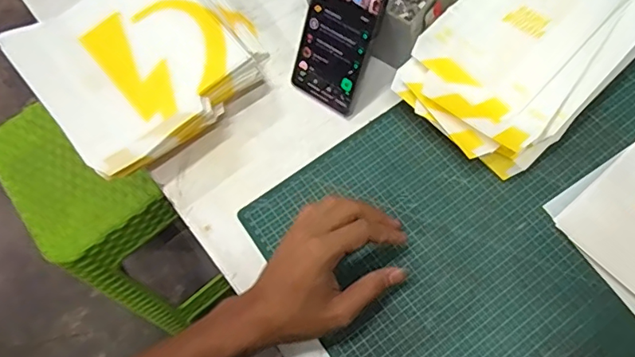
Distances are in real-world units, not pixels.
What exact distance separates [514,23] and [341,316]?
1.011 ft

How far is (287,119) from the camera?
533 millimetres

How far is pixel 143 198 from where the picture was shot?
778 mm

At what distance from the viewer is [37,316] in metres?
1.331

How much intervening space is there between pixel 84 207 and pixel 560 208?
0.670 m

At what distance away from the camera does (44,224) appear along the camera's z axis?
821 millimetres

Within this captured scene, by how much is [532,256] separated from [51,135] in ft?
2.474

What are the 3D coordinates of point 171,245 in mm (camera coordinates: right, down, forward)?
(-336, 161, 1267)

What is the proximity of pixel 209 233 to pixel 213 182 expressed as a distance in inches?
2.08

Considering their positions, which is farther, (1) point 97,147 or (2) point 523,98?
(1) point 97,147

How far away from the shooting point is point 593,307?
38.6 centimetres

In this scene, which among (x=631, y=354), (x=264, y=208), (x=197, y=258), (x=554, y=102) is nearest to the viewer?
(x=631, y=354)

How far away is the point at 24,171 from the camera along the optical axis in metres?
0.866

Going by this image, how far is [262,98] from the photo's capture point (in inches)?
21.72

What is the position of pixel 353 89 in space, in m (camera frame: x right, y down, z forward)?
(0.038, -0.087, 0.505)

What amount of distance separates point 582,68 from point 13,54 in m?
0.543

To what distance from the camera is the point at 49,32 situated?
0.563 metres

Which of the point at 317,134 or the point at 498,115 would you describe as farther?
the point at 317,134

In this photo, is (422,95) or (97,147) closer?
(422,95)

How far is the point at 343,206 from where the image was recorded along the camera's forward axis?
42.7cm

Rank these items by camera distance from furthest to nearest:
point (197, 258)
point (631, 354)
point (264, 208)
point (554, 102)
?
point (197, 258), point (264, 208), point (554, 102), point (631, 354)

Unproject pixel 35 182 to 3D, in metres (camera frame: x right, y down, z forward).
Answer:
(-0.423, 0.009, 0.854)

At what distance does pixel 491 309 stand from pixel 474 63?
0.220 meters
